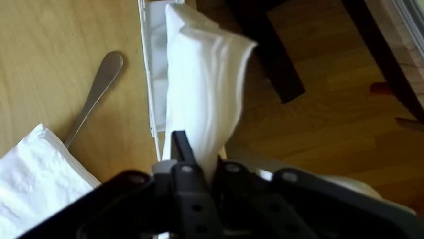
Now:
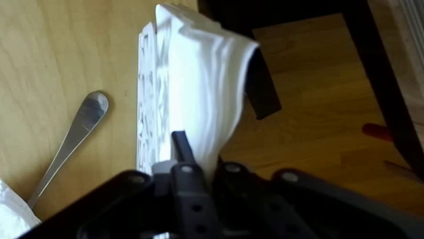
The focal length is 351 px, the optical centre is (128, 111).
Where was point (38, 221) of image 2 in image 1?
[72, 157]
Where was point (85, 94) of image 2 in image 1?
[104, 54]
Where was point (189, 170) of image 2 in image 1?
on the gripper
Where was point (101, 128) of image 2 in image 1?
[118, 82]
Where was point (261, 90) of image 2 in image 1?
[283, 75]
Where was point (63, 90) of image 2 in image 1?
[87, 52]
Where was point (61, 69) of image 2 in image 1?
[84, 36]
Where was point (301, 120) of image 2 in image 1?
[329, 104]
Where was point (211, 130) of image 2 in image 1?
moved
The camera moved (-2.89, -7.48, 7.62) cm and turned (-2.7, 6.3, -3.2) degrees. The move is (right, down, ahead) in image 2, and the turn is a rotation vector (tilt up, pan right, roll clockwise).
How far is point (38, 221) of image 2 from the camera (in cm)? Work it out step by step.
Same point in image 1: (72, 157)
Lens distortion: small
Without the rotation = (72, 157) rotated by (2.7, -6.3, 3.2) degrees = (30, 137)
Disparity in y = 137 - 221 = -84 px
Pixels from centre = 137 - 111 = 26 px
Depth = (focal length × move down - pixels from centre × move ahead) / disparity = (351 × (-7.48) - 26 × 7.62) / (-84) = (-2625.48 - 198.12) / (-84) = -2823.6 / (-84) = 33.6 cm
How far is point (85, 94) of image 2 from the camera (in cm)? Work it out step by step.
Same point in image 1: (104, 54)
Lens distortion: small
Without the rotation = (104, 54) rotated by (2.7, -6.3, 3.2) degrees = (68, 34)
Disparity in y = 34 - 94 = -60 px
Pixels from centre = 34 - 111 = -77 px
Depth = (focal length × move down - pixels from centre × move ahead) / disparity = (351 × (-7.48) - (-77) × 7.62) / (-60) = (-2625.48 - (-586.74)) / (-60) = -2038.74 / (-60) = 34.0 cm
